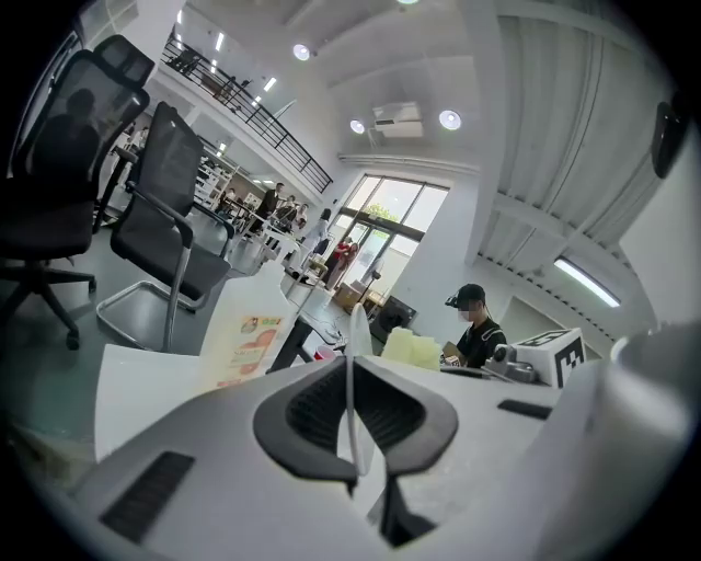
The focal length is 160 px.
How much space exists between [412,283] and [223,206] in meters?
5.576

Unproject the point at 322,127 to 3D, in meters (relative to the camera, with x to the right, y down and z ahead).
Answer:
(-0.892, -5.219, 4.516)

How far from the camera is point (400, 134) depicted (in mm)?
3928

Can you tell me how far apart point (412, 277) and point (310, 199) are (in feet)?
15.418

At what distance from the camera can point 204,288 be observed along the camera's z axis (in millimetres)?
525

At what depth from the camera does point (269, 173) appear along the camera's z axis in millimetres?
4835

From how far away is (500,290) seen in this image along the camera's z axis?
2777 millimetres

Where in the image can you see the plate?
(353, 348)

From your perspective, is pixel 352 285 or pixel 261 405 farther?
pixel 352 285

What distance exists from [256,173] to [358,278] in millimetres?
5157

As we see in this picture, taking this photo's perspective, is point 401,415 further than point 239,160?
No

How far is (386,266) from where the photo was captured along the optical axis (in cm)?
458.6

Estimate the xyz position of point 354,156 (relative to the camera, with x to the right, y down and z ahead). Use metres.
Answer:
(0.221, -4.503, 5.285)

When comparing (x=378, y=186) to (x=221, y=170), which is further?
(x=378, y=186)

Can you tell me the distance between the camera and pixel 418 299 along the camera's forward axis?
359.0cm

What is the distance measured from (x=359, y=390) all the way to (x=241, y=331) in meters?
0.188

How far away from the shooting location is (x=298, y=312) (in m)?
2.046

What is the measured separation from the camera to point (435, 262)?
3.615m
